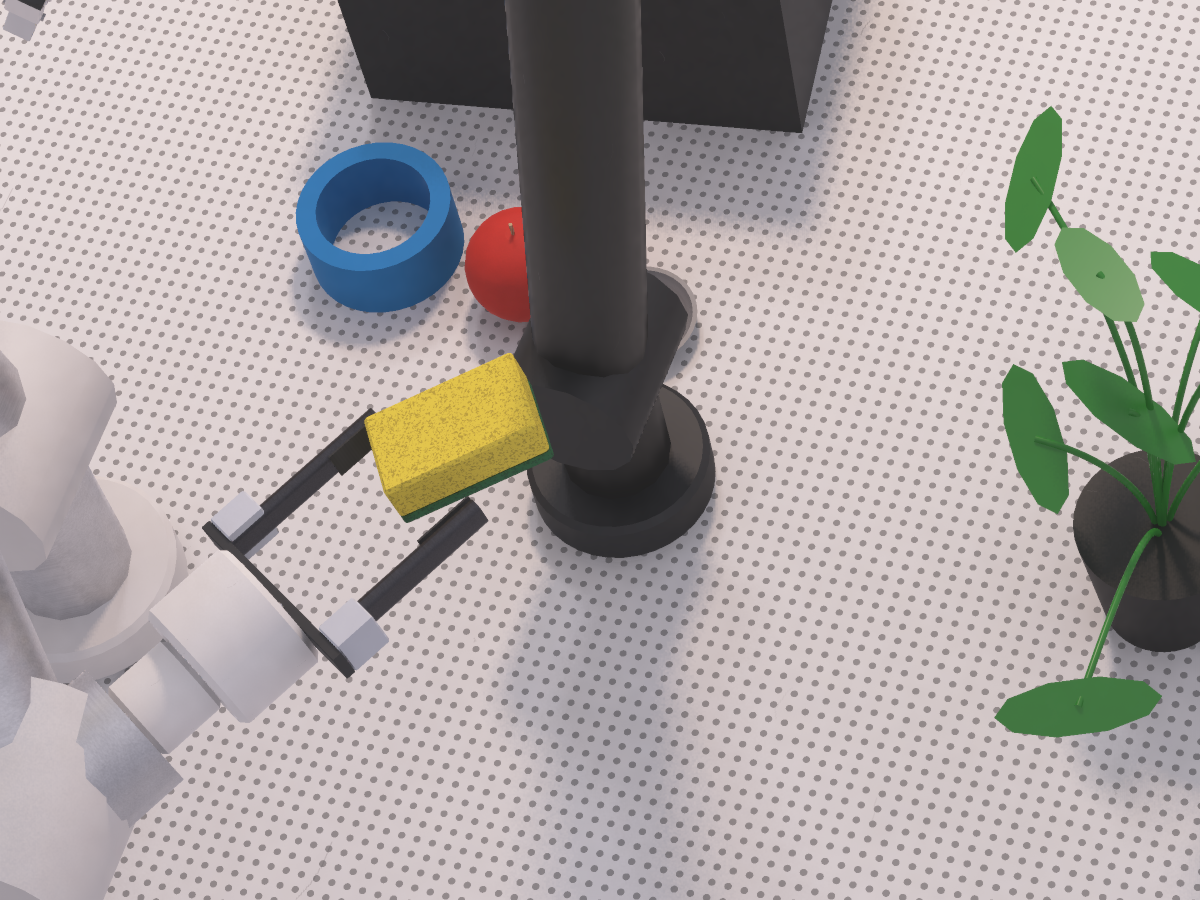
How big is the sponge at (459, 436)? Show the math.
True size ~ 9.2 cm
Edges: (379, 473), (536, 402)
Apparent size = sqrt((536 - 379)**2 + (473 - 402)**2) = 172 px
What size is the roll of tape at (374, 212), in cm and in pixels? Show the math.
True size ~ 11.3 cm
Edges: (353, 148), (406, 307)
Apparent size = sqrt((406 - 353)**2 + (307 - 148)**2) = 168 px
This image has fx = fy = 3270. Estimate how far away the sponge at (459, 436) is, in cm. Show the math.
Depth = focal length * true size / apparent size = 3270 * 9.2 / 172 = 174.9 cm
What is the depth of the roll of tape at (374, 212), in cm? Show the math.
Depth = focal length * true size / apparent size = 3270 * 11.3 / 168 = 219.9 cm
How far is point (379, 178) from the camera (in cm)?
215.9
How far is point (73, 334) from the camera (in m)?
2.164
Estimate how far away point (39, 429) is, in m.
1.869
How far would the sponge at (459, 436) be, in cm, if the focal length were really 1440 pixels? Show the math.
Depth = focal length * true size / apparent size = 1440 * 9.2 / 172 = 77.0 cm
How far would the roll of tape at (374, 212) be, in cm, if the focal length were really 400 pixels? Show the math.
Depth = focal length * true size / apparent size = 400 * 11.3 / 168 = 26.9 cm
